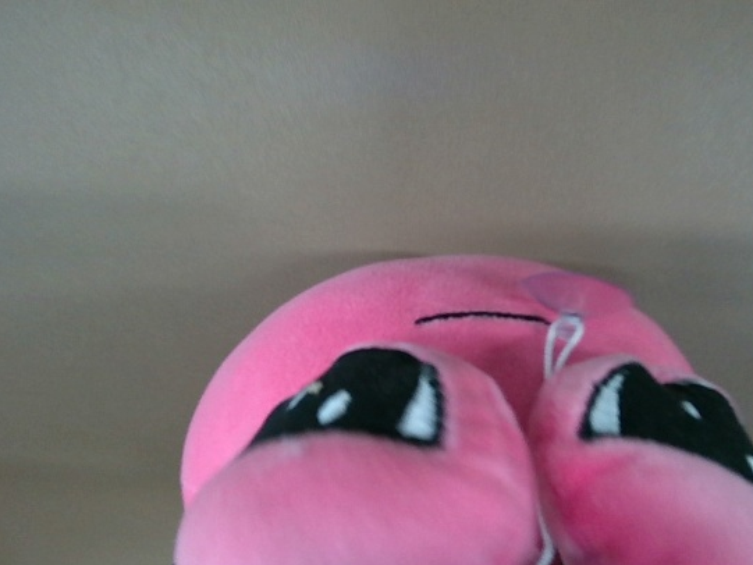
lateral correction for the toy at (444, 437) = Right
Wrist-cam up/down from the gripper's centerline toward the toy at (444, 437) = Up
